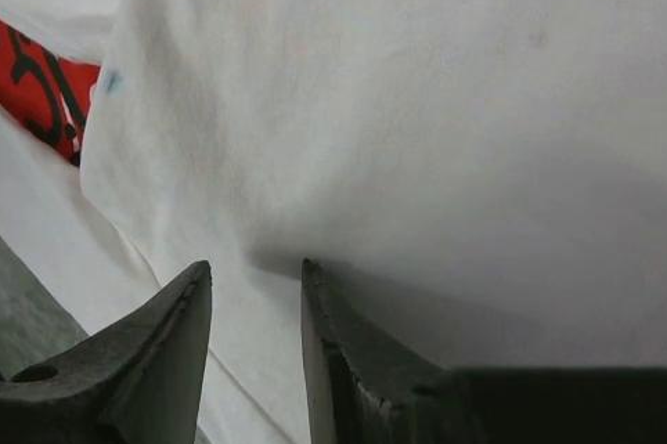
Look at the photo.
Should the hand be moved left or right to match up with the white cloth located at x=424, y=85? right
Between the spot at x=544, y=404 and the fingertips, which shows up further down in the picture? the spot at x=544, y=404
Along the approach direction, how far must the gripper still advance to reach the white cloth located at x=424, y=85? about 0.3 inches
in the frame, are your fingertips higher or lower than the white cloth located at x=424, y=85 lower
